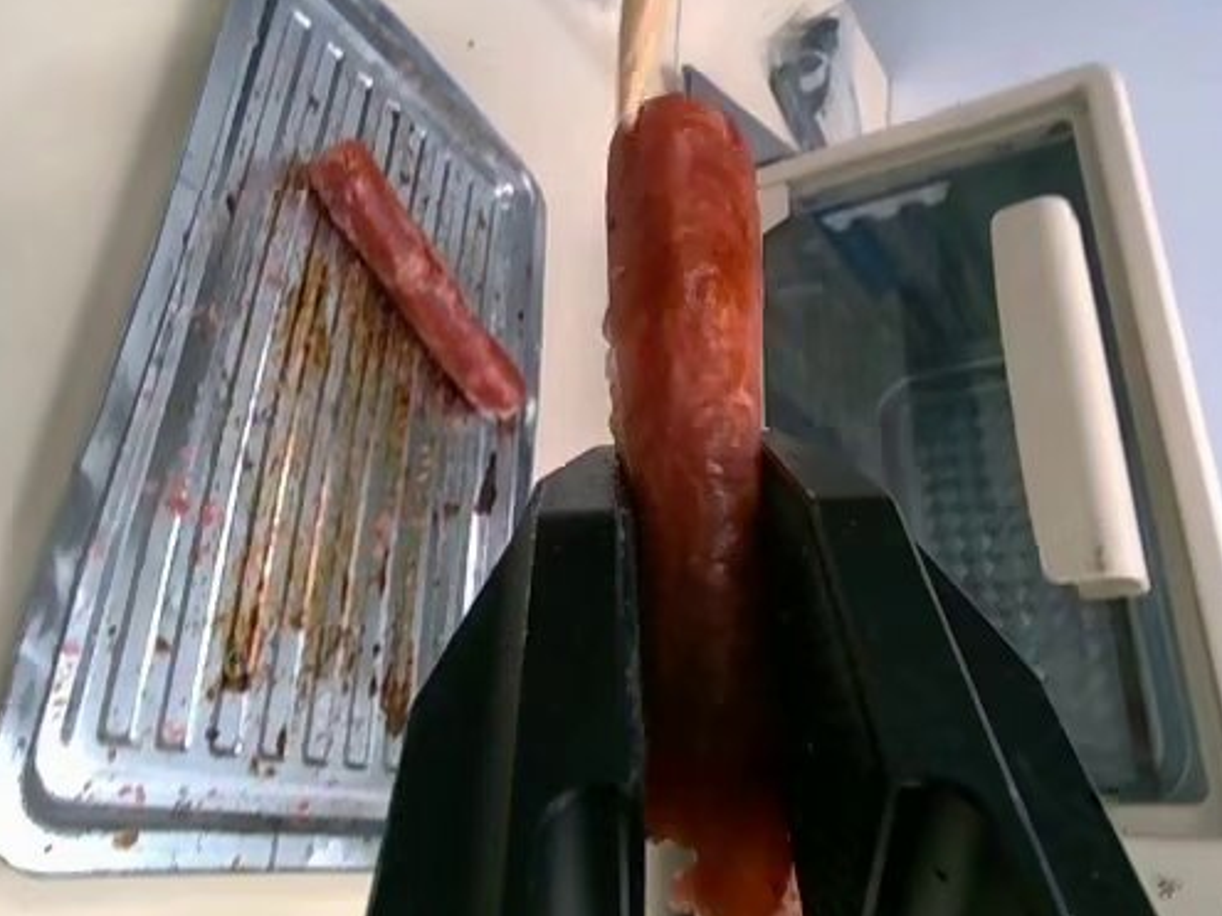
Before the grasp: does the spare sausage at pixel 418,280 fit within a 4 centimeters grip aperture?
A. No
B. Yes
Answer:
B.
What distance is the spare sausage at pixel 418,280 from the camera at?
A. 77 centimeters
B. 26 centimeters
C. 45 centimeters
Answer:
B.
